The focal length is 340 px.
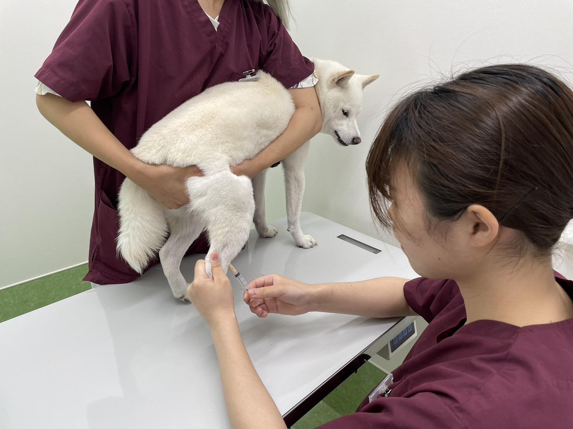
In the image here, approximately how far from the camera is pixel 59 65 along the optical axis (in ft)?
1.85

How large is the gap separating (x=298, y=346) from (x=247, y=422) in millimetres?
209

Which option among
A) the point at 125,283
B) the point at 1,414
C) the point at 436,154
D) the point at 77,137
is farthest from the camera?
the point at 125,283

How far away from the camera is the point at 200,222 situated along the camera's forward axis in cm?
73

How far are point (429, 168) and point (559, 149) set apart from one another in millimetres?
110

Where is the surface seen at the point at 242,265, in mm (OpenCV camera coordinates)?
(-119, 139, 921)

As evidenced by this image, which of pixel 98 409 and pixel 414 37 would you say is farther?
pixel 414 37

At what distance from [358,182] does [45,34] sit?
131 centimetres

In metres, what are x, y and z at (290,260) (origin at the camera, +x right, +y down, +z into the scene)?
(0.01, 0.13, 0.94)

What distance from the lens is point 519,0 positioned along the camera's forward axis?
712 millimetres

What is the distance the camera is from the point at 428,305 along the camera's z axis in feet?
1.90

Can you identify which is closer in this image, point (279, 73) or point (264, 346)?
point (264, 346)

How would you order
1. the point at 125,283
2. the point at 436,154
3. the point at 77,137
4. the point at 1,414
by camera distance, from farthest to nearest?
the point at 125,283 → the point at 77,137 → the point at 1,414 → the point at 436,154

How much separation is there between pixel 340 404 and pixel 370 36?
3.79 ft

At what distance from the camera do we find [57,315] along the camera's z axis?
0.70 metres

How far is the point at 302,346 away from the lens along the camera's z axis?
62 centimetres

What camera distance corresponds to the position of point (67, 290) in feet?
4.93

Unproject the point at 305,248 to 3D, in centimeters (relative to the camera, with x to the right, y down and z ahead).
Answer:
(6, 10, 101)

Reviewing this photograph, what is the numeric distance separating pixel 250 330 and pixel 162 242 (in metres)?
0.27

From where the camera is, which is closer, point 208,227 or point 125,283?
point 208,227

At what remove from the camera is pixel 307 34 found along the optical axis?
1.23m

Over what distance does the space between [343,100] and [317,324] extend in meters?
0.63

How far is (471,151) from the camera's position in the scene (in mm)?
318
